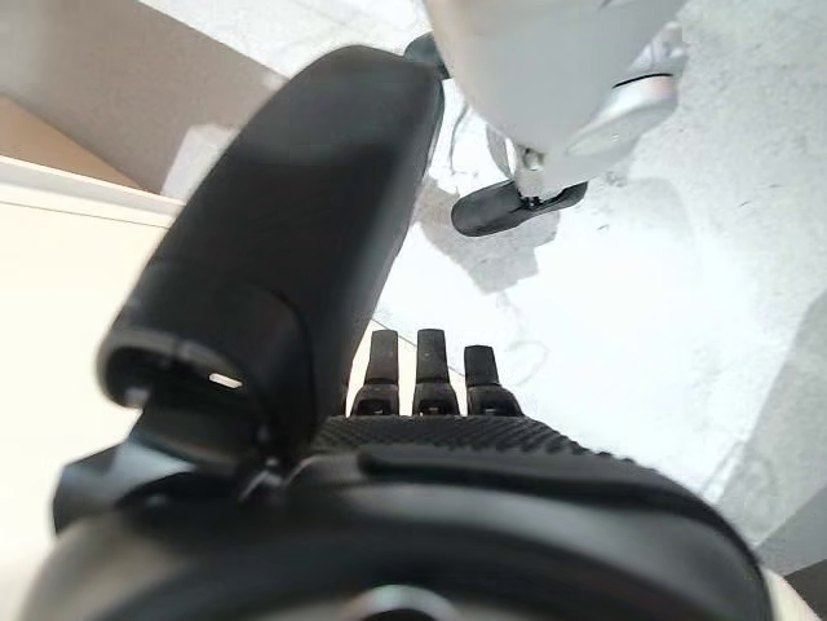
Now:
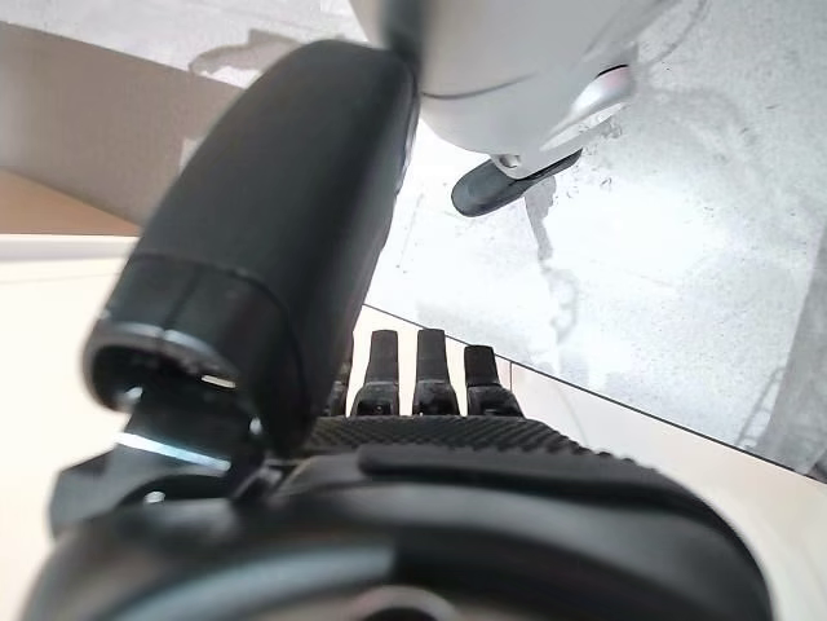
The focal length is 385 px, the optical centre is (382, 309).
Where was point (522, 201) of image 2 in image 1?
[519, 230]
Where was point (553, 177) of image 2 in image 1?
[554, 213]
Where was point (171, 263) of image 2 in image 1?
on the gripper
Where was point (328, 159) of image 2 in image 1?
on the gripper
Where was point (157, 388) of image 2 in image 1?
on the gripper
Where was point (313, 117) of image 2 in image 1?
moved
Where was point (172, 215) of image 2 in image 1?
on the gripper
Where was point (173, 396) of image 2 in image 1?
on the gripper
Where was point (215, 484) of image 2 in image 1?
on the gripper
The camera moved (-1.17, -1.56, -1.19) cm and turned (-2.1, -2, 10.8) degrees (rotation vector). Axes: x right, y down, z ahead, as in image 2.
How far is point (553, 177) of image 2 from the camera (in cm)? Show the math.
Same point in image 1: (554, 213)
Lens distortion: small
Corrected for the turn = (554, 213) rotated by (2.1, 2, -10.8) degrees = (549, 164)
Parallax in y = 164 - 177 = -13 px
Pixels from centre = 164 - 309 = -145 px
Depth = (focal length · move down - pixels from centre · move ahead) / parallax = (385 · (-1.56) - (-145) · (-1.19)) / (-13) = (-600.6 - 172.55) / (-13) = -773.15 / (-13) = 59.5 cm
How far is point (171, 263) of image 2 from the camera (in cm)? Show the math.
Same point in image 1: it moves with the camera, so can't triangulate
Depth ≈ 4.9 cm
